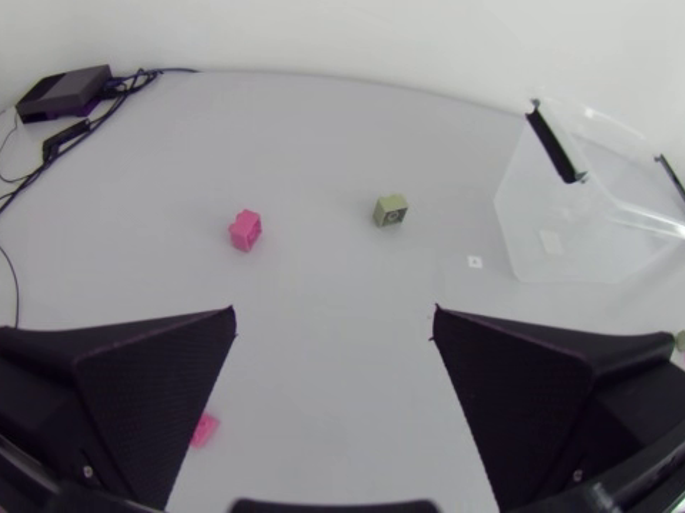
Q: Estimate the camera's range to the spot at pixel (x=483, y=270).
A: Maybe 36.0 cm.
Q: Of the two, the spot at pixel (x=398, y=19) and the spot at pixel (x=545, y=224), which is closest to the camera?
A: The spot at pixel (x=545, y=224).
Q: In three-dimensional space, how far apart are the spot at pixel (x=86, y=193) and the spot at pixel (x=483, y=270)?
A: Close to 53.7 cm.
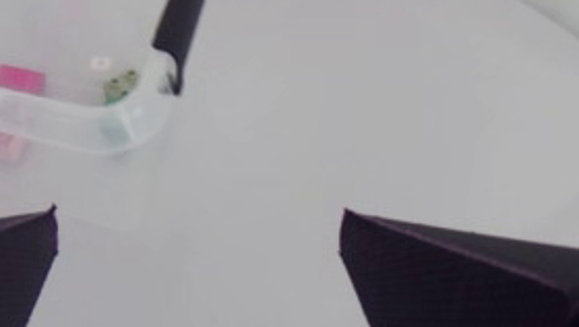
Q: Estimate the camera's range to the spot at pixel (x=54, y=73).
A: Maybe 38.0 cm.
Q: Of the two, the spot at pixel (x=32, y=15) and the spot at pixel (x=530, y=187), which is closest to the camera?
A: The spot at pixel (x=32, y=15).
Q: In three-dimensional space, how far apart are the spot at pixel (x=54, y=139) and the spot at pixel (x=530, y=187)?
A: Close to 42.0 cm.
